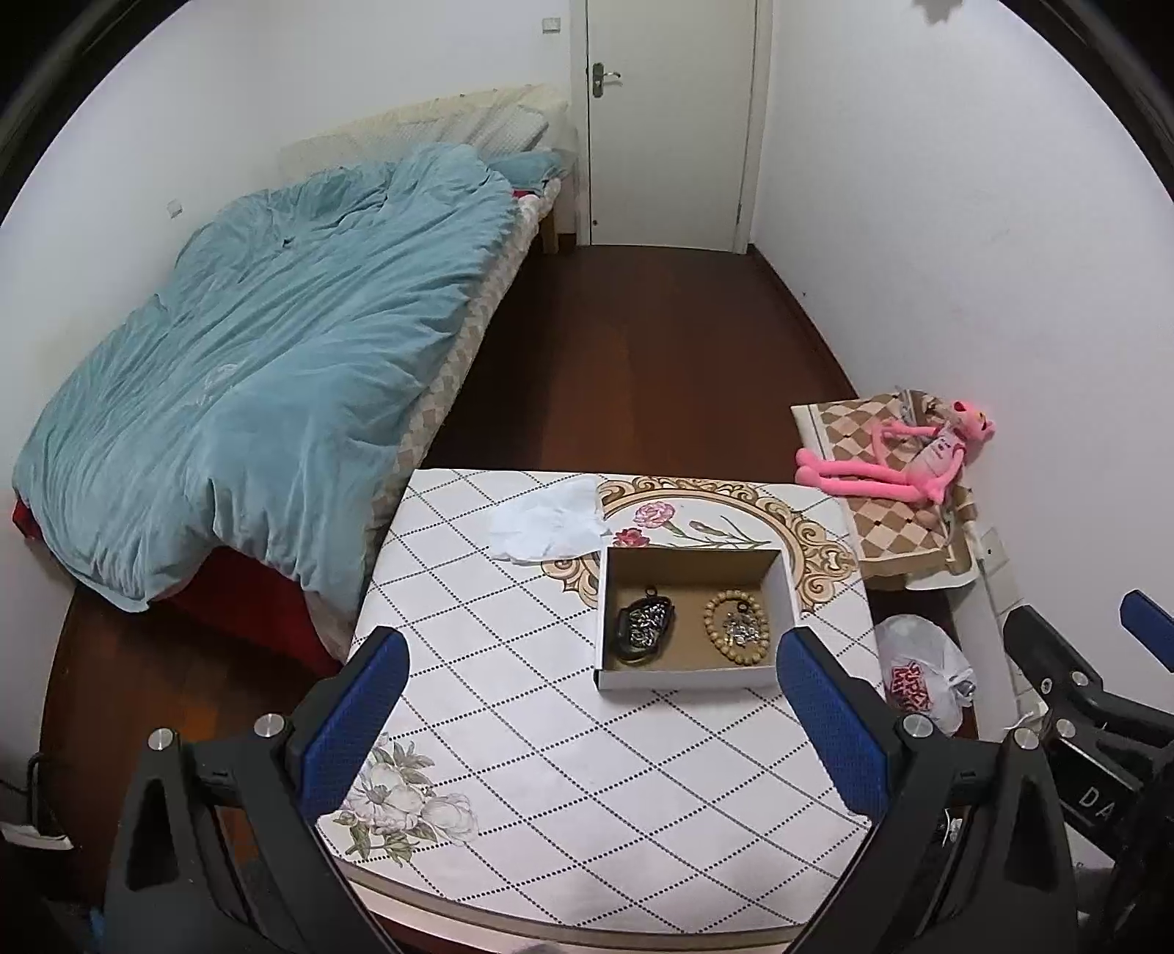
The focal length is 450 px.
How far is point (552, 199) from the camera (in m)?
1.551
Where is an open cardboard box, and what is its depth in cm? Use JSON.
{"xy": [693, 679], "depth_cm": 36.0}
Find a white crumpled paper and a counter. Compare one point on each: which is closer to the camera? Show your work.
White crumpled paper: pixel (546, 525), depth ≈ 50.8 cm
Counter: pixel (513, 734), depth ≈ 37.2 cm
Depths: 37.2 < 50.8
Closer: counter
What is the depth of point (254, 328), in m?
0.683
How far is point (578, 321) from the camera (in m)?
1.641
